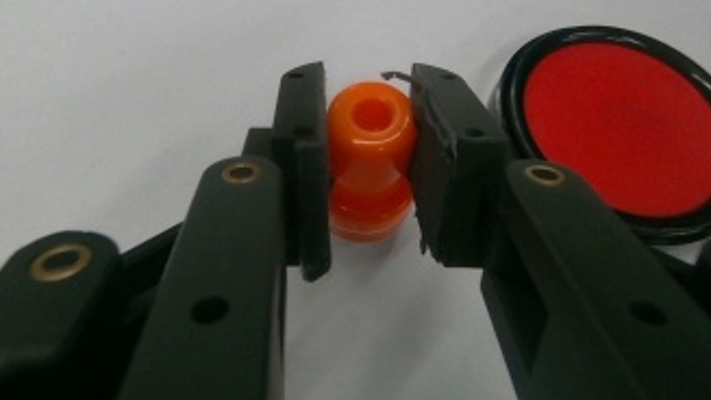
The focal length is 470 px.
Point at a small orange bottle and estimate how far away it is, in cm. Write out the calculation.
Location: (370, 125)
Edges: (372, 83), (372, 240)
Size in pixels = 240 − 83 = 157 px
Actual size ≈ 3.7 cm
Distance from the camera = focal length × actual size / size in pixels = 470 × 3.7 / 157 = 11.1 cm
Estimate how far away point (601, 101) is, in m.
0.13
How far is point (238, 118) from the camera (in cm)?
13.6
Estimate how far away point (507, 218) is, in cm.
7.5
